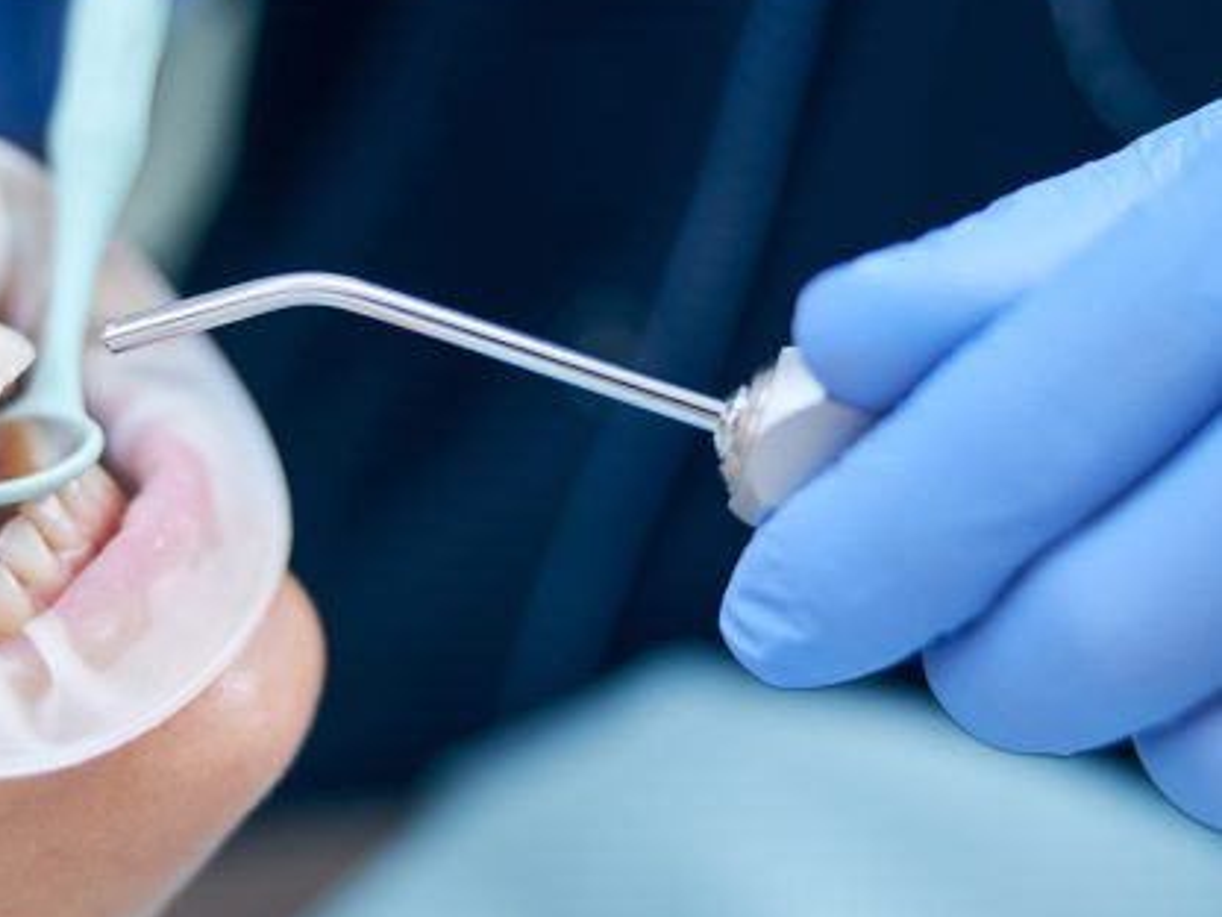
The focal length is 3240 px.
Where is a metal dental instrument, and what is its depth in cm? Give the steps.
Position in the image: (741, 421)
Endpoints: (113, 321), (847, 445)
Size in pixels = sqrt((847 - 113)**2 + (445 - 321)**2) = 744 px
Physical size ~ 8.8 cm
Distance = focal length * physical size / size in pixels = 3240 * 8.8 / 744 = 38.3 cm
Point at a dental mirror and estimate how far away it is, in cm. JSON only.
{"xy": [86, 186], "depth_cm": 45.1}
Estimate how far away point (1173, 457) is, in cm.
37.4
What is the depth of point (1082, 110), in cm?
53.0
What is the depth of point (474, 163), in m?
0.59
